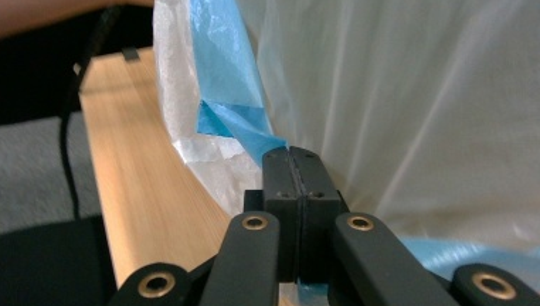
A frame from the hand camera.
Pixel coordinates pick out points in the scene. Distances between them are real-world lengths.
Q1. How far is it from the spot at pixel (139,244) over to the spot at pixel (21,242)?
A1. Around 0.198m.

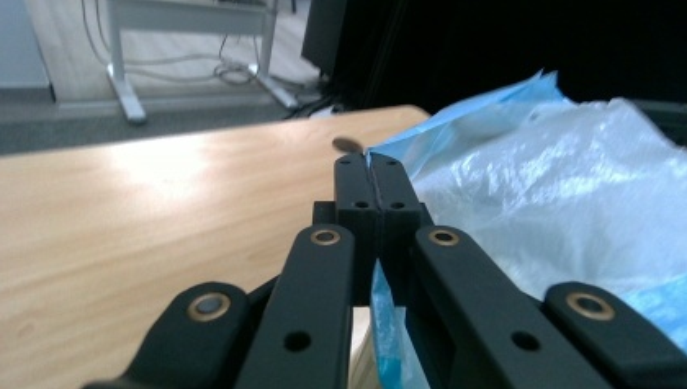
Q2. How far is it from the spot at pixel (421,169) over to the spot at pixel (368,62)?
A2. Around 1.724m.

